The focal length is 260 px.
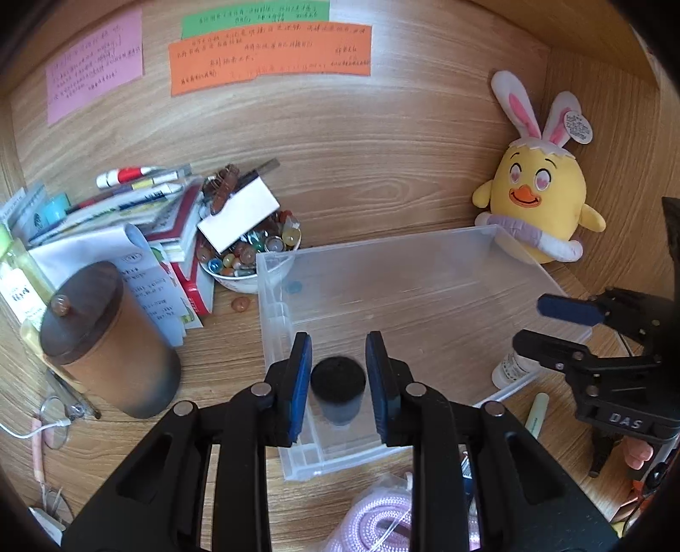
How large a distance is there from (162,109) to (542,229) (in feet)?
1.477

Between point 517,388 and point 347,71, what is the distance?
0.315 metres

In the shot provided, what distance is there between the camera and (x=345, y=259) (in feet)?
0.739

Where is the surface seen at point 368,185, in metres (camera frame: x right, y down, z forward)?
(0.035, -0.114, 0.316)

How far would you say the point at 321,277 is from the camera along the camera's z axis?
0.236 metres

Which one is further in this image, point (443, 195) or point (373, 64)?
point (443, 195)

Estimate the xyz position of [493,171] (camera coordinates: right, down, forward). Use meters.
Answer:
(0.250, -0.169, 0.350)

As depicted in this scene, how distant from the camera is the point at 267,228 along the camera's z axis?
255 mm

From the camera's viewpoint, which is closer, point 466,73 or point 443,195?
point 466,73

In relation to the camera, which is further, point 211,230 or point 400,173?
point 400,173

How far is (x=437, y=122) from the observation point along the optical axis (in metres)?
0.278

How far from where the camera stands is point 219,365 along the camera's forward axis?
0.210 metres

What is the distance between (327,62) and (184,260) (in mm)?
239

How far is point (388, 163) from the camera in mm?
304

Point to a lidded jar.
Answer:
[106,339]

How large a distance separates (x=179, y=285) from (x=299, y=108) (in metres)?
0.212

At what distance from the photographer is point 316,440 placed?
0.167m

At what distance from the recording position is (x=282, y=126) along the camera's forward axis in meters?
0.240
